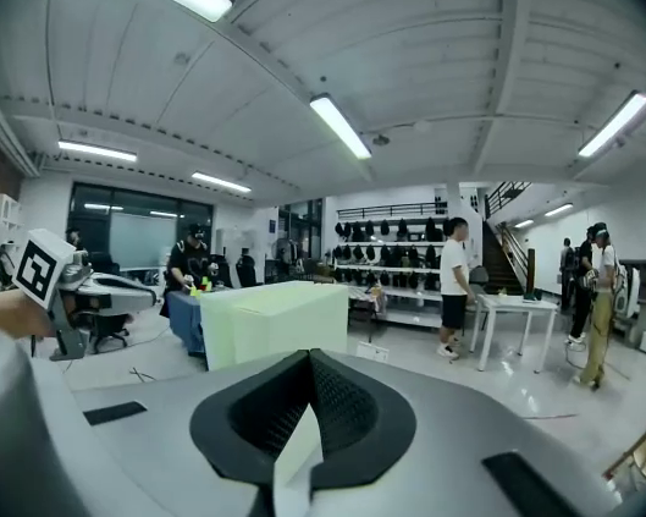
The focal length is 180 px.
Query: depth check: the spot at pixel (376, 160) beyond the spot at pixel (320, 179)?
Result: no
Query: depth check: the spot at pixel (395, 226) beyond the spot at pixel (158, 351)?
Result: yes
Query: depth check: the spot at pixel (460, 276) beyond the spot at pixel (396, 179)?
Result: no
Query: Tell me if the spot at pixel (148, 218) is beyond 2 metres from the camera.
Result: yes
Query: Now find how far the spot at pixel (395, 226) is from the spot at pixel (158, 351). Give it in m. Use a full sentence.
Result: The direct distance between the spot at pixel (158, 351) and the spot at pixel (395, 226) works out to 3.78 metres.
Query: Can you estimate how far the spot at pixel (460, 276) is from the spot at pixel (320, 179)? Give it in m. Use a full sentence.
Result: The distance separating the spot at pixel (320, 179) and the spot at pixel (460, 276) is roughly 3.25 metres.
